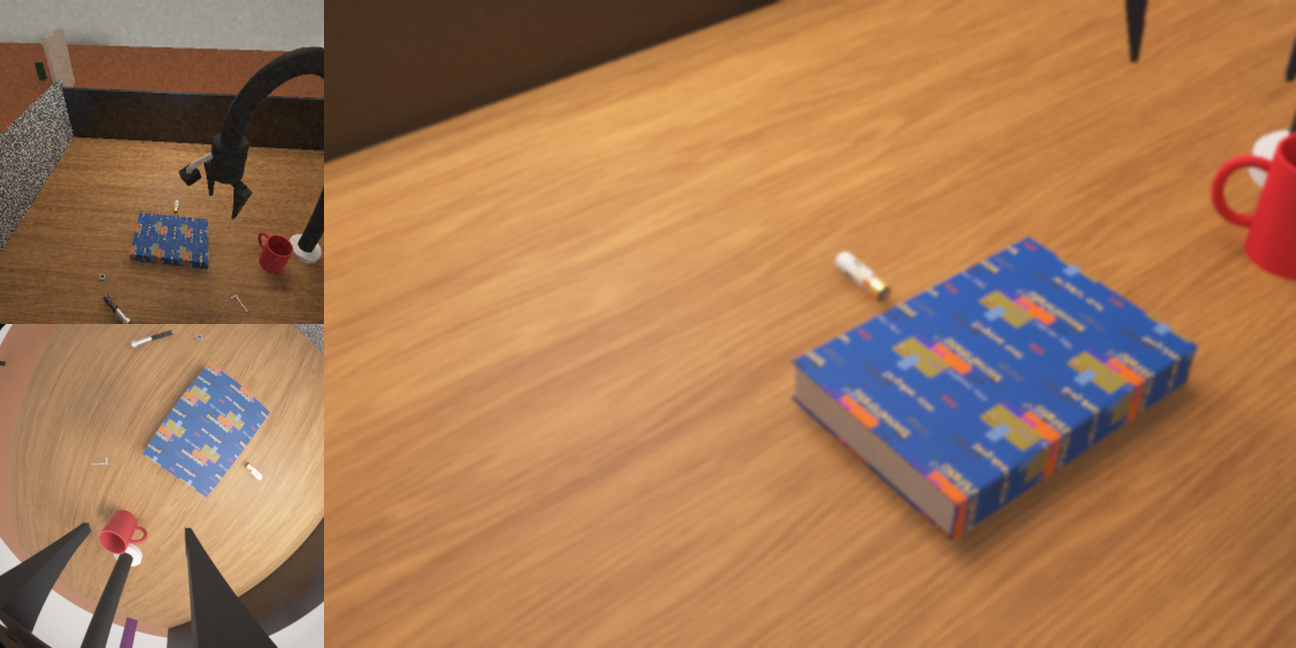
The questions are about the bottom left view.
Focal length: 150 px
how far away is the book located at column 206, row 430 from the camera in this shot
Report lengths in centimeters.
roughly 24.5 cm
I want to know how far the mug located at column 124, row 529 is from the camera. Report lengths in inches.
roughly 11.9 in
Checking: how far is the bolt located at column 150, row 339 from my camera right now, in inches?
roughly 7.9 in
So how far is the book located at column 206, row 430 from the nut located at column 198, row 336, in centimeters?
roughly 23.6 cm
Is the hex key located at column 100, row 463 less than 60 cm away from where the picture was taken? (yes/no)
yes
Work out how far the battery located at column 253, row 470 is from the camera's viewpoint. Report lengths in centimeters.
roughly 27.4 cm
